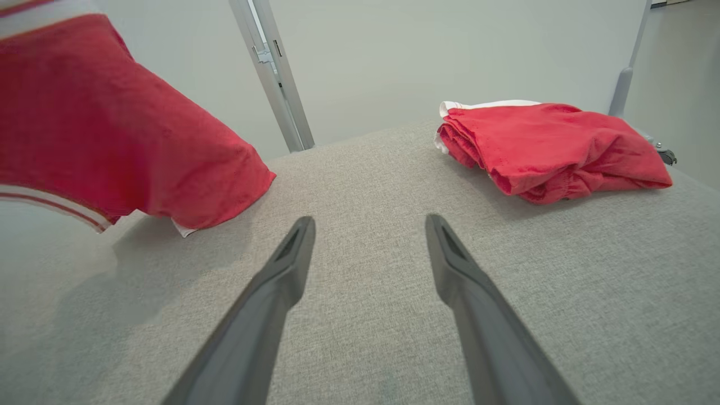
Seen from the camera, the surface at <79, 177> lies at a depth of 21.6 centimetres.
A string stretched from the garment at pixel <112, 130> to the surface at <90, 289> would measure 16.5 centimetres.
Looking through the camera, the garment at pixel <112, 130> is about 21.3 centimetres away.
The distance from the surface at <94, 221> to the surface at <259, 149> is 52.3 centimetres.
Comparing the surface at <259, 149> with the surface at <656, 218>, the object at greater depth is the surface at <259, 149>.
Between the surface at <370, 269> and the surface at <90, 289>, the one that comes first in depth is the surface at <370, 269>.
